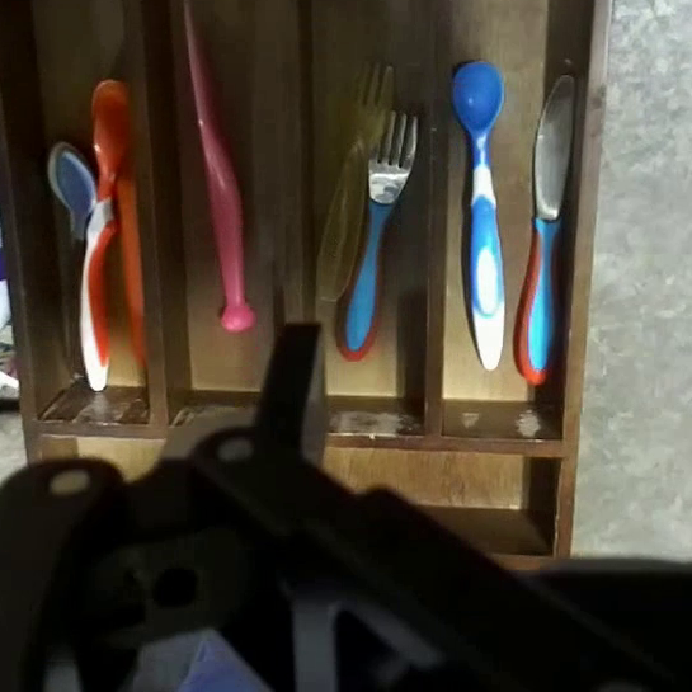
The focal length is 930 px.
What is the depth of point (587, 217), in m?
0.45
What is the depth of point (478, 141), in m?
0.45
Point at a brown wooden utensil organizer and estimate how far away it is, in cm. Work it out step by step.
Position in the image: (456, 436)
Endpoints: (7, 256), (589, 265)
Apparent size = √((589 − 7)² + (265 − 256)²) = 582 px
True size ≈ 28.6 cm
Distance = focal length × true size ÷ apparent size = 930 × 28.6 ÷ 582 = 45.7 cm
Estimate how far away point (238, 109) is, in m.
0.47
